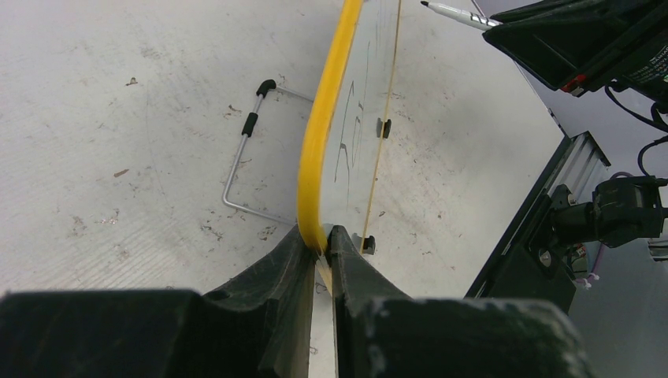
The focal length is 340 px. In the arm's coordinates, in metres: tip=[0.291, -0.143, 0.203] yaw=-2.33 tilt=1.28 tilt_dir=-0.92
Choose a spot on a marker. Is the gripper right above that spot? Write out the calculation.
Marker: pixel (469, 19)
Going straight down, the gripper lands at: (225, 276)
Gap right in the image ~ 0.144 m
Gap up in the image ~ 0.210 m
Image right, in the arm's axes = (cos(yaw), sin(yaw)) = (cos(-2.33), sin(-2.33)) = (-0.688, -0.725)
Image up, in the arm's axes = (-sin(yaw), cos(yaw)) = (0.725, -0.688)
Move = gap right * image right + gap up * image up = 0.144 * (-0.688, -0.725) + 0.210 * (0.725, -0.688) = (0.053, -0.249) m
Goal = tip + move = (0.291, -0.143) + (0.053, -0.249) = (0.344, -0.392) m
Length of the move = sqrt(0.053**2 + (-0.249)**2) = 0.255 m
Lined up (within 0.02 m)? 0.255 >= 0.02, so no
